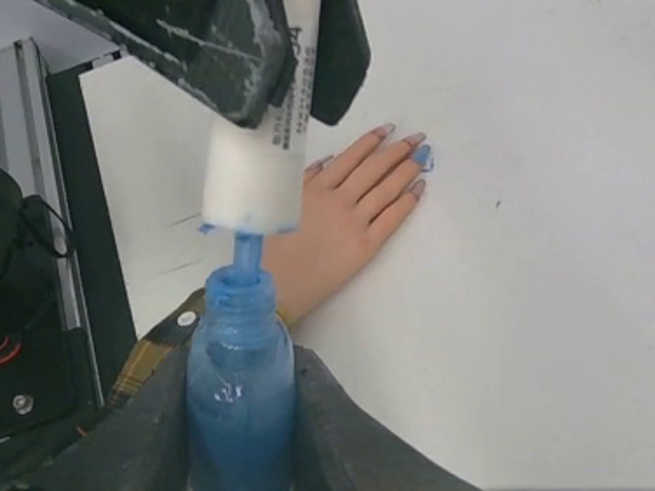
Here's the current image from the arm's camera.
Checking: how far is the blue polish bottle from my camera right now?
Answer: 11.2 cm or so.
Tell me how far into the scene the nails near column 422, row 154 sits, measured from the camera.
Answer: The nails near column 422, row 154 sits about 52.0 cm away.
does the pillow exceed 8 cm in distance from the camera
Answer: The camera can't see the pillow from here.
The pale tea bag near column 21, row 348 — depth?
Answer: I can't spot any pale tea bag.
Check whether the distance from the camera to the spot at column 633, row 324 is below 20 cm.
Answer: no
